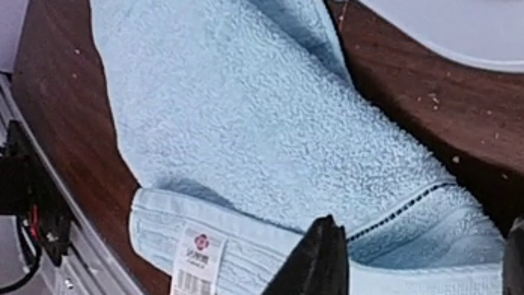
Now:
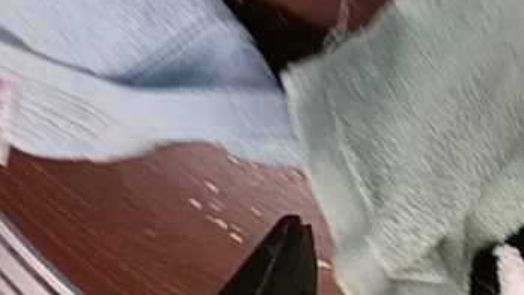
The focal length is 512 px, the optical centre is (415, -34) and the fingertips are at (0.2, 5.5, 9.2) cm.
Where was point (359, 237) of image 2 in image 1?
out of view
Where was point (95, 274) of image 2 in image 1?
out of view
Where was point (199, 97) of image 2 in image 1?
[436, 275]
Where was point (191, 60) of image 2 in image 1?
[414, 226]
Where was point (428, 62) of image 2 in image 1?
out of view
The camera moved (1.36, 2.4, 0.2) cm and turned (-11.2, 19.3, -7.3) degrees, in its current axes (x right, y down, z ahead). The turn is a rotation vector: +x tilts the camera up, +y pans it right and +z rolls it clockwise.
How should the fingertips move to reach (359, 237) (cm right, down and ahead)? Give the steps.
Same point in image 1: out of view, so can't triangulate
Depth by eye ≈ 14.8 cm
Right of the camera ≈ -1.8 cm
Down from the camera ≈ 8.7 cm
Offset = (right, down, depth) − fingertips = (-1.8, 8.7, 14.8) − (0.2, 5.5, 9.2) = (-2.0, 3.2, 5.6) cm
Between the fingers? no
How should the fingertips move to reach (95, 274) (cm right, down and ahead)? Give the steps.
Same point in image 1: out of view, so can't triangulate
Depth by eye ≈ 20.0 cm
Right of the camera ≈ -17.0 cm
Down from the camera ≈ 16.4 cm
Offset = (right, down, depth) − fingertips = (-17.0, 16.4, 20.0) − (0.2, 5.5, 9.2) = (-17.2, 10.9, 10.8) cm
Between the fingers? no
